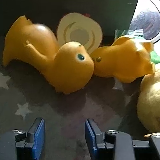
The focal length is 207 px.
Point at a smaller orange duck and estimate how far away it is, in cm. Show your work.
Location: (122, 58)
Edge pixels: (121, 36), (123, 83)
Size in pixels = √((123 − 121)² + (83 − 36)²) = 47 px
Physical size ≈ 4.3 cm
Depth = focal length × physical size ÷ size in pixels = 207 × 4.3 ÷ 47 = 18.9 cm
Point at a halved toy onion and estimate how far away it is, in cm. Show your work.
Location: (80, 33)
Edge pixels: (57, 26), (102, 38)
Size in pixels = √((102 − 57)² + (38 − 26)²) = 47 px
Physical size ≈ 5.1 cm
Depth = focal length × physical size ÷ size in pixels = 207 × 5.1 ÷ 47 = 22.5 cm
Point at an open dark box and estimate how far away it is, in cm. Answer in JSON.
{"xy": [27, 8], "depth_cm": 22.2}
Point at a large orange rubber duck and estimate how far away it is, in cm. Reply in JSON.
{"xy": [47, 58], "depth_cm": 17.2}
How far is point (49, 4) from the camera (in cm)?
22.1
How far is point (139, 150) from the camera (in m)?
0.092
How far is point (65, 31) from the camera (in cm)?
21.0
